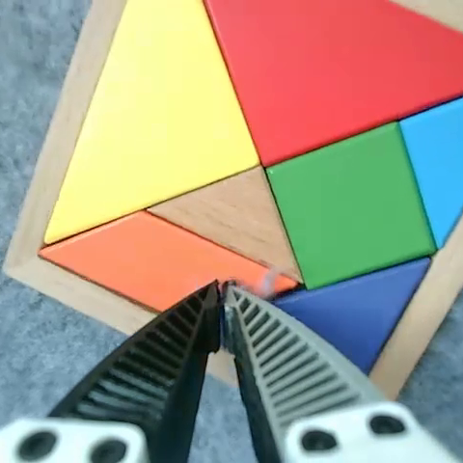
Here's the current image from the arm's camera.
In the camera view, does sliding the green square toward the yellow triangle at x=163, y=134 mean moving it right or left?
left
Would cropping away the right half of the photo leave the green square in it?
no
